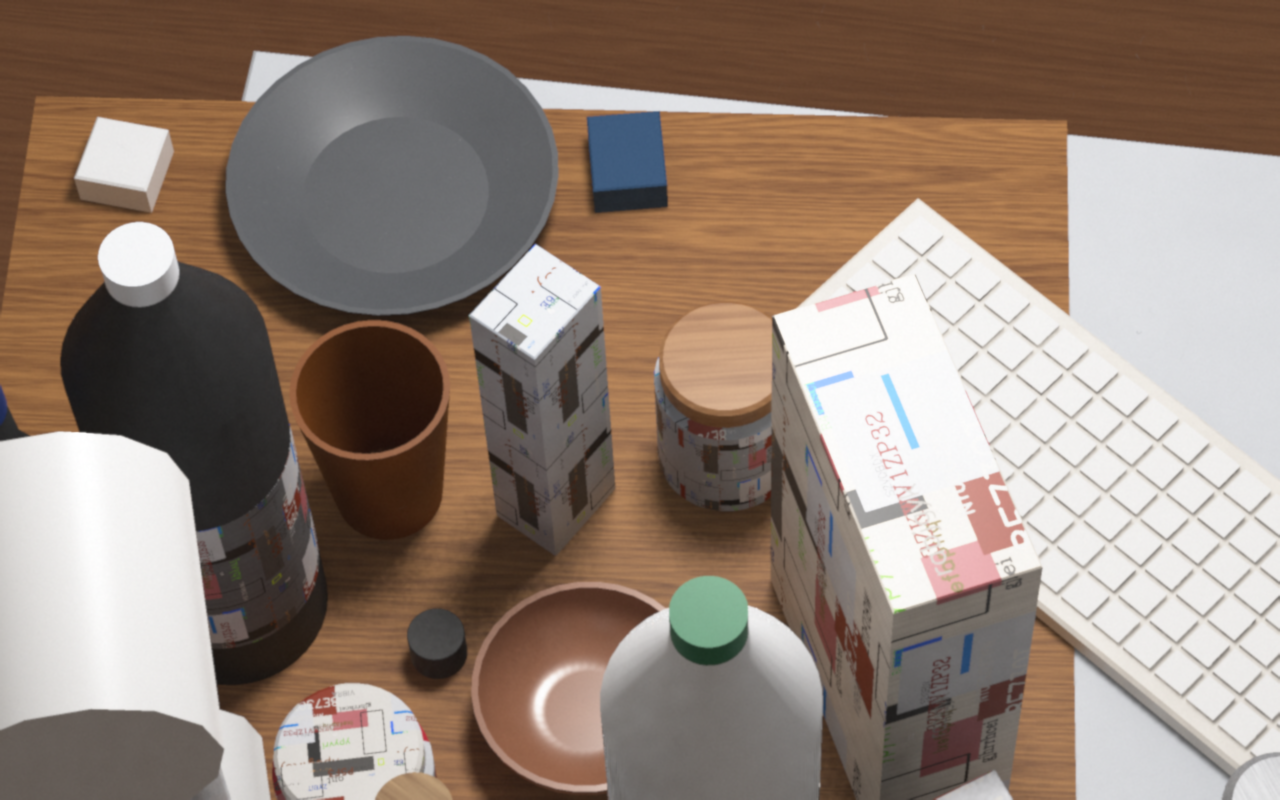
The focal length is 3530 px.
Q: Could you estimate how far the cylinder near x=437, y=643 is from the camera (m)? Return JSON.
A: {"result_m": 1.64}
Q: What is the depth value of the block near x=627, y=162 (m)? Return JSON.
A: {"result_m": 1.77}
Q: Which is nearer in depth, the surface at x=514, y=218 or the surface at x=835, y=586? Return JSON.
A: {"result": "surface at x=835, y=586"}
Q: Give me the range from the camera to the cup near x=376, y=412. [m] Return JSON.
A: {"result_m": 1.69}
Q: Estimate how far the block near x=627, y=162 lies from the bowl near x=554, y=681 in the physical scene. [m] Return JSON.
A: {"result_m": 0.28}
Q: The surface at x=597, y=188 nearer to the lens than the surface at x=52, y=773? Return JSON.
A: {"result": false}
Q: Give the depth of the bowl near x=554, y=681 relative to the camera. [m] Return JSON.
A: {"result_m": 1.65}
